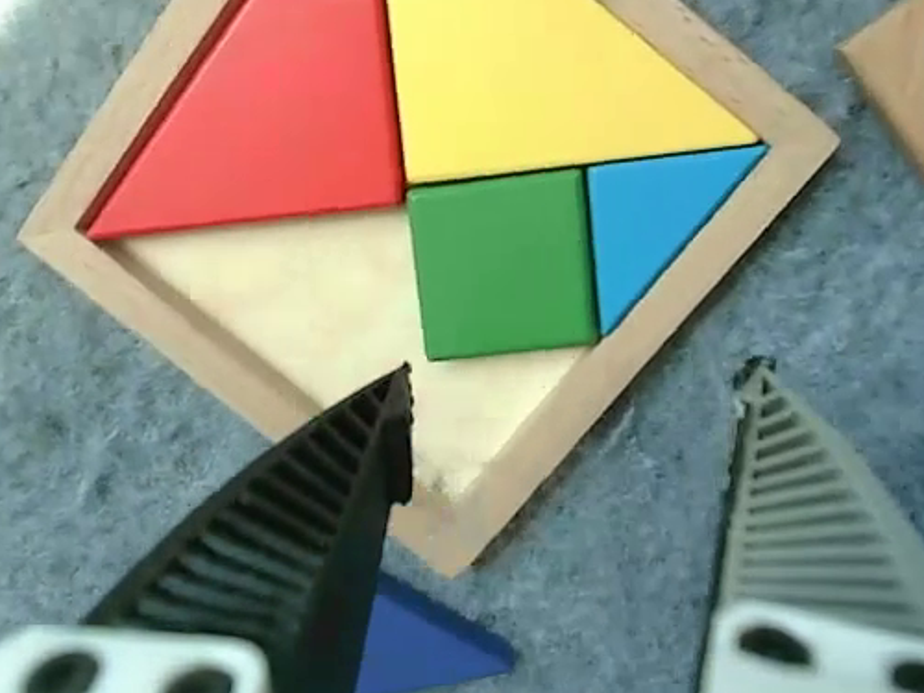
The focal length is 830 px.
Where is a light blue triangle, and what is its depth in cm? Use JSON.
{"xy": [651, 222], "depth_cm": 16.4}
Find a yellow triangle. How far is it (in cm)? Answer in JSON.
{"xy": [512, 48], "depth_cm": 16.0}
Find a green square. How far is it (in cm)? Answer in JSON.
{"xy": [503, 265], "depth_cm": 16.8}
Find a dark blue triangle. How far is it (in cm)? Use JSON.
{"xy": [411, 647], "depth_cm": 18.7}
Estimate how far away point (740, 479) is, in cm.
9.8
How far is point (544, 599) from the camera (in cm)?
19.0
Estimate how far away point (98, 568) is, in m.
0.202
